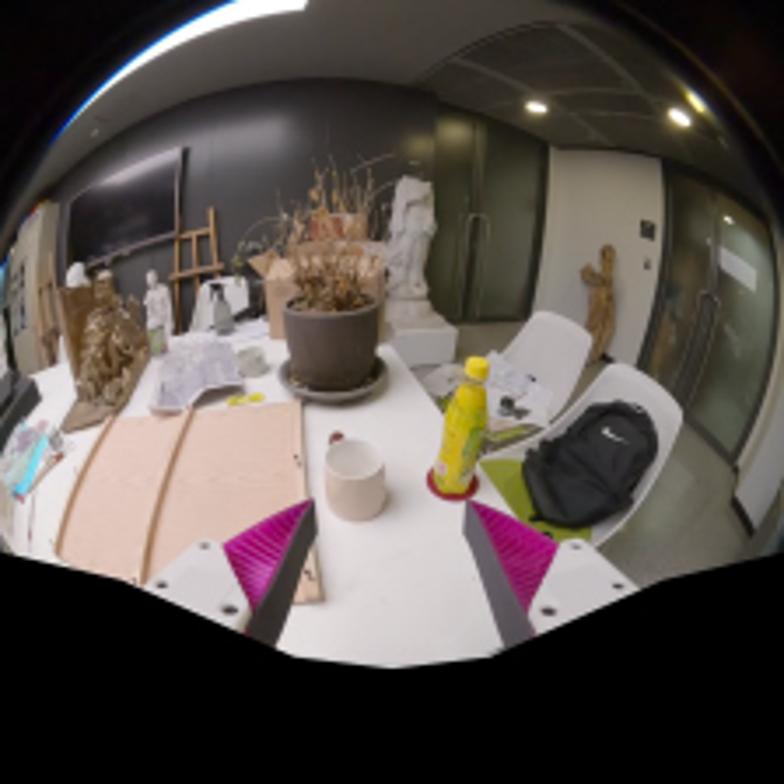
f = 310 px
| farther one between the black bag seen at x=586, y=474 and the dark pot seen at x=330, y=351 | black bag |
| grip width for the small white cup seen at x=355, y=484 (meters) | 0.075 |
